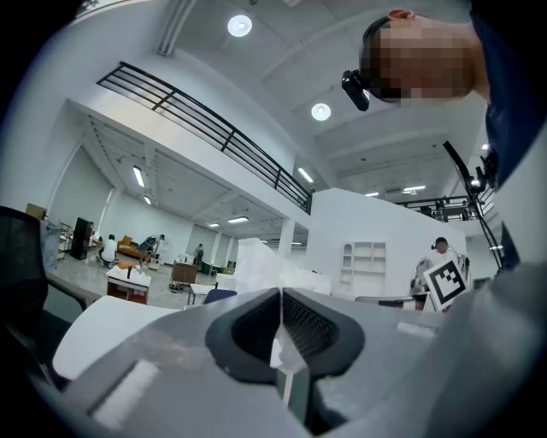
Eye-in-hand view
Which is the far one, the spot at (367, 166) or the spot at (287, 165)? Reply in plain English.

Of the spot at (367, 166) and the spot at (287, 165), the one with the larger depth is the spot at (367, 166).

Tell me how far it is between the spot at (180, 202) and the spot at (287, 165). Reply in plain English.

The real-world distance between the spot at (180, 202) and the spot at (287, 165) is approximately 3.91 m.

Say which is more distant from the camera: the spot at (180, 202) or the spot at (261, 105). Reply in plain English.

Seen from the camera, of the spot at (180, 202) and the spot at (261, 105) the further one is the spot at (180, 202).

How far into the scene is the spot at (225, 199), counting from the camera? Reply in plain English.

The camera is separated from the spot at (225, 199) by 2.93 m.

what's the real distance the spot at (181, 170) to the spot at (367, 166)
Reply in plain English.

The 3D distance between the spot at (181, 170) and the spot at (367, 166) comes to 6.55 m.

